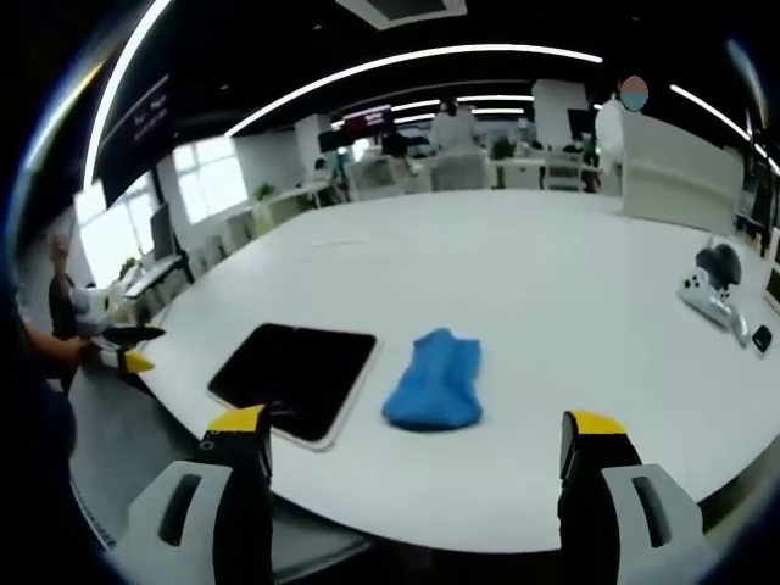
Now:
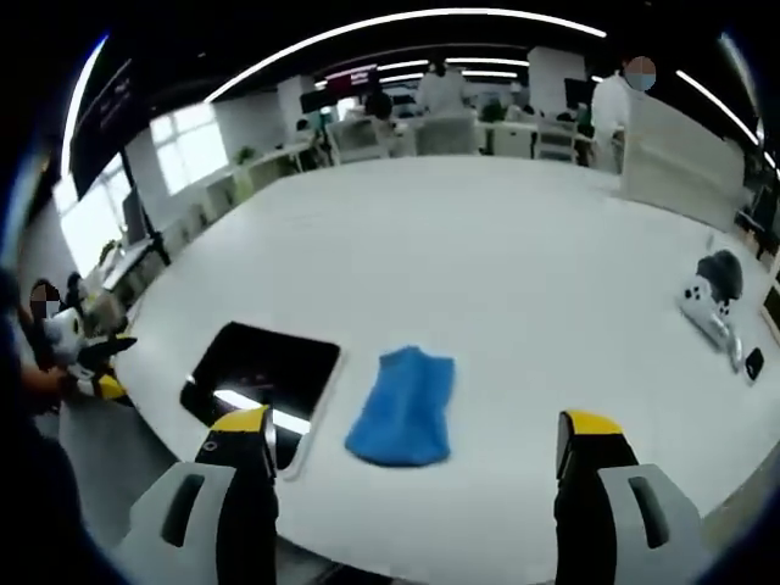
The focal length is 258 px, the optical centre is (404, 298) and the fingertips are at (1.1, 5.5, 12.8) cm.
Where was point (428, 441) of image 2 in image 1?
[460, 407]
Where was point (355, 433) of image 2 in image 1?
[391, 402]
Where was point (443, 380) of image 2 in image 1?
[471, 357]
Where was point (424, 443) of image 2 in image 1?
[456, 408]
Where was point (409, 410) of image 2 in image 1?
[441, 382]
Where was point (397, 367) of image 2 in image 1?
[430, 347]
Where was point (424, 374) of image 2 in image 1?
[454, 352]
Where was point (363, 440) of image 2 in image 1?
[399, 408]
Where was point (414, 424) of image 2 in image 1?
[446, 393]
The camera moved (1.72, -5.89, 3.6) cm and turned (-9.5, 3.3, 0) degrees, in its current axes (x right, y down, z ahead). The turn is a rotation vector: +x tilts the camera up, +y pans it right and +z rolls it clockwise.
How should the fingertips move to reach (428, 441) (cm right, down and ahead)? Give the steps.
Same point in image 1: (460, 407)
Lens distortion: too large to triangulate
Estimated depth ≈ 18.2 cm
Right of the camera ≈ 1.9 cm
Down from the camera ≈ 11.4 cm
From the fingertips = (right, down, depth) − fingertips = (1.9, 11.4, 18.2) − (1.1, 5.5, 12.8) = (0.8, 5.9, 5.4) cm
Between the fingers? no
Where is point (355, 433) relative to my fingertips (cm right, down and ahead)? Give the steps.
Same point in image 1: (391, 402)
Lens distortion: too large to triangulate
Estimated depth ≈ 19.4 cm
Right of the camera ≈ -4.2 cm
Down from the camera ≈ 11.4 cm
From the fingertips = (right, down, depth) − fingertips = (-4.2, 11.4, 19.4) − (1.1, 5.5, 12.8) = (-5.3, 5.9, 6.6) cm
Between the fingers? no
